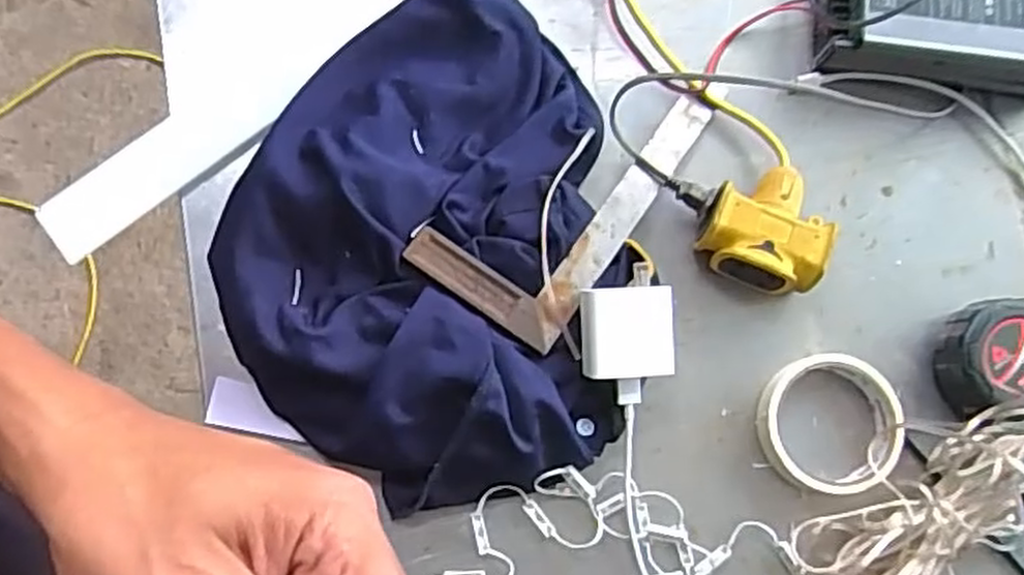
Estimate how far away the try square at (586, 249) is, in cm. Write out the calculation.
Edges: (684, 98), (515, 337)
Real size ≈ 20.1 cm
Size in pixels = √((684 - 515)² + (337 - 98)²) = 293 px
Focal length ≈ 810 px
Distance = focal length × real size / size in pixels = 810 × 20.1 / 293 = 55.6 cm
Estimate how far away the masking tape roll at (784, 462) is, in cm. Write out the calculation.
Edges: (755, 421), (904, 421)
Real size ≈ 9.9 cm
Size in pixels = 904 - 755 = 149 px
Distance = focal length × real size / size in pixels = 810 × 9.9 / 149 = 53.8 cm
